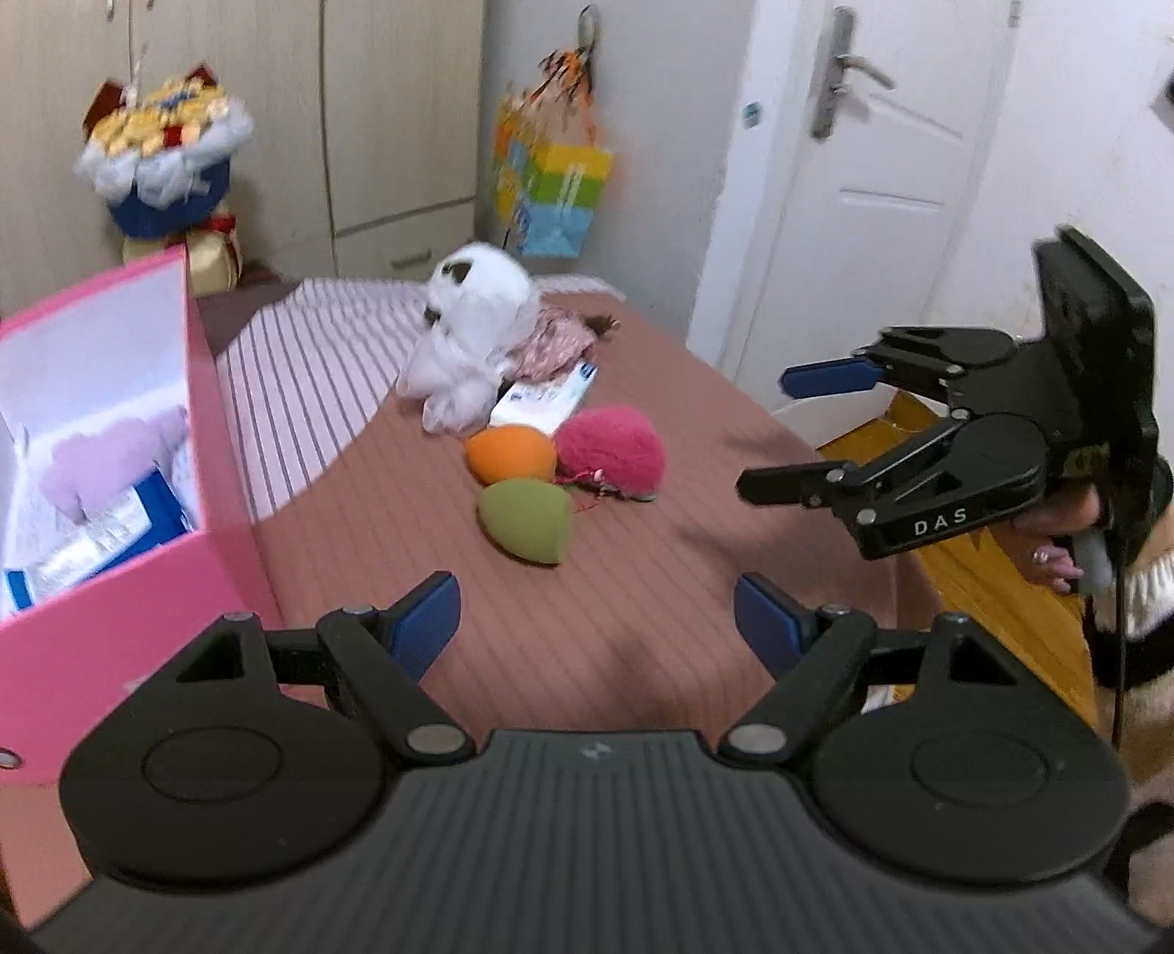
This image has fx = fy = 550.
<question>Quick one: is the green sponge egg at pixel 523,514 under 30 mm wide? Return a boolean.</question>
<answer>false</answer>
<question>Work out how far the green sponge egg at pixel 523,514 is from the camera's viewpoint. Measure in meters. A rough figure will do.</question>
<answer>It's roughly 0.26 m from the lens.</answer>
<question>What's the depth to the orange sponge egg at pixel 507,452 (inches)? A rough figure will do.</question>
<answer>Approximately 11 in.</answer>
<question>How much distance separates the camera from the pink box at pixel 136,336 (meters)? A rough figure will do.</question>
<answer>Somewhere near 0.28 m.</answer>
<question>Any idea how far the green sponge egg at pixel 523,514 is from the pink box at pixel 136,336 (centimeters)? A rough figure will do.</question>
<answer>Best guess: 31 cm.</answer>
